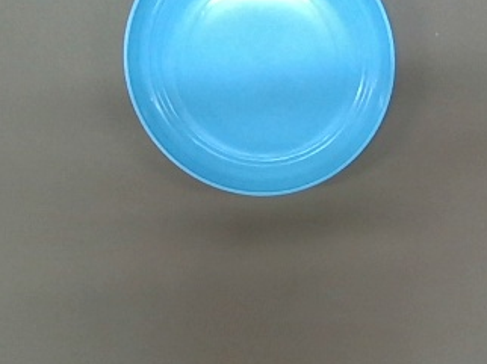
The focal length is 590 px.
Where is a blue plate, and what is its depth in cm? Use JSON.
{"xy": [260, 37], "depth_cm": 43.9}
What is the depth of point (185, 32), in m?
0.43
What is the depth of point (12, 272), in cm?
50.7
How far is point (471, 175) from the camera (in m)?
0.49
